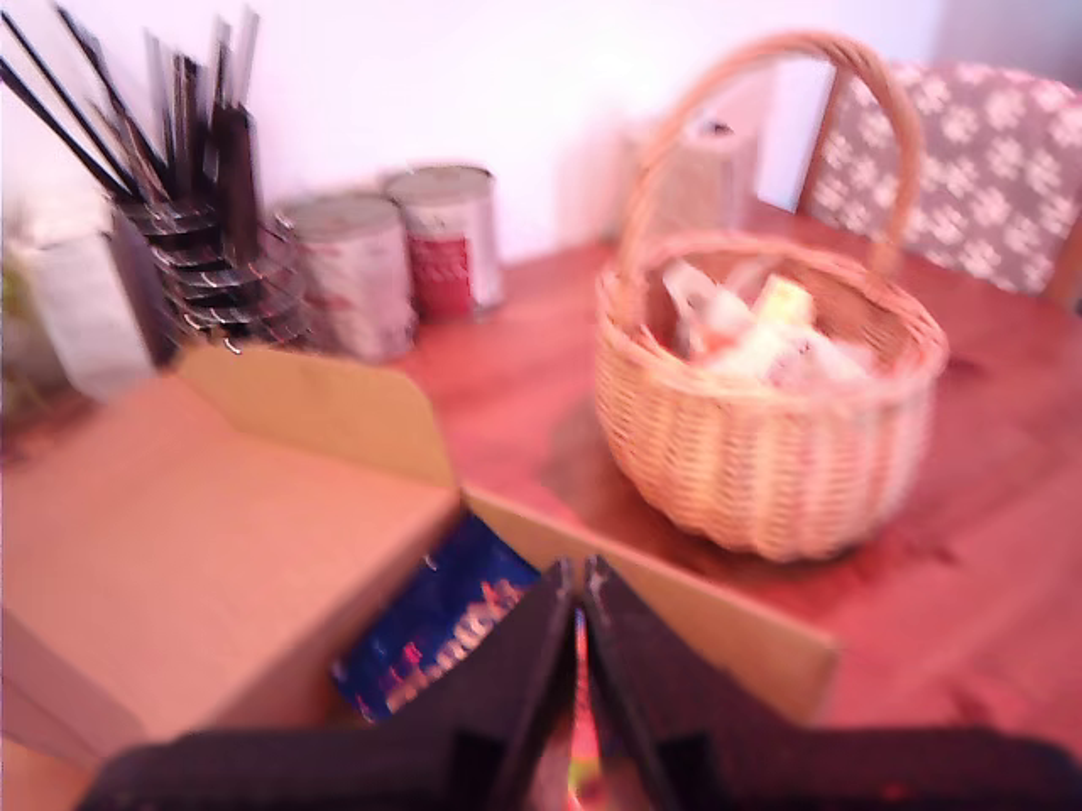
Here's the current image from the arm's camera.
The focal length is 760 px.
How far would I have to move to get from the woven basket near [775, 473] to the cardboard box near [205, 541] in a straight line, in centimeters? approx 29.6 centimeters
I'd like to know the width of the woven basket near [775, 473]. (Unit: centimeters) Approximately 19.0 centimeters.
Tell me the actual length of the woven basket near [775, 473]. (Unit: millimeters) About 276 millimeters, I think.
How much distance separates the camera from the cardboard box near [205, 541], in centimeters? Somewhere near 39.5 centimeters.
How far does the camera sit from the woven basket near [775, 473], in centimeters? About 39.8 centimeters.
